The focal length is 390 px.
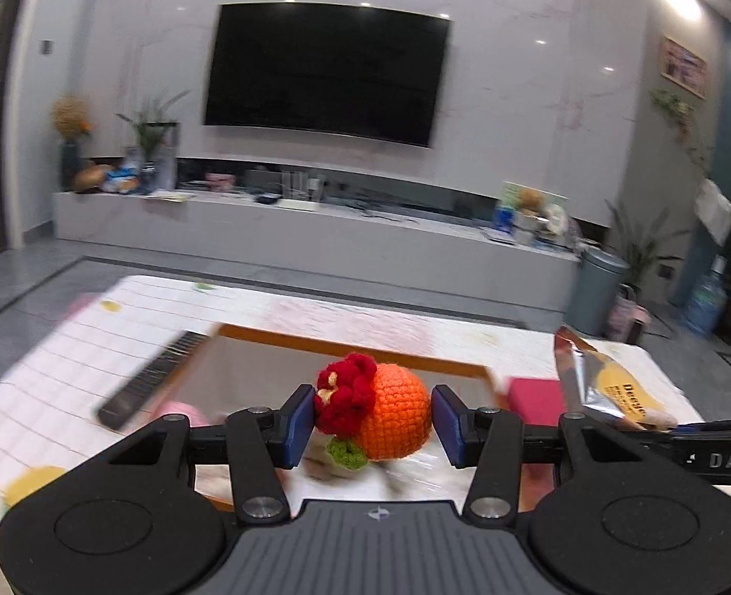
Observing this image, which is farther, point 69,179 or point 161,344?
point 69,179

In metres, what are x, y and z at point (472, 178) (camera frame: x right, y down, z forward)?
(0.564, -0.632, 1.937)

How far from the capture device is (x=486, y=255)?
6.105 feet

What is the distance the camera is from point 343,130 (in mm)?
1808

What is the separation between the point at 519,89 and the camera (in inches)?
67.08

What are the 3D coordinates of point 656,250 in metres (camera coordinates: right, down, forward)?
(1.864, -0.311, 1.964)

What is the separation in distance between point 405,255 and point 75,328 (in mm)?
1562

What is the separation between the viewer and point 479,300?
195.3 centimetres

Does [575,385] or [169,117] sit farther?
[169,117]

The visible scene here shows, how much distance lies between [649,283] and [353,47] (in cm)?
230.5

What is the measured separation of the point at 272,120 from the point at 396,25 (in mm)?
791

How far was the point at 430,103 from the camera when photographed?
5.637 ft

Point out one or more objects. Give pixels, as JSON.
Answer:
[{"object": "orange box", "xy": [356, 345]}]

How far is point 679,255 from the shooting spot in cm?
196.5

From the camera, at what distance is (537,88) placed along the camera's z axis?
169.1 cm

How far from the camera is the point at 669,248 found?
1.95 meters

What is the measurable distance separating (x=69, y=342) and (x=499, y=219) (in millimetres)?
1994

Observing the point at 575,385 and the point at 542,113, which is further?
the point at 542,113
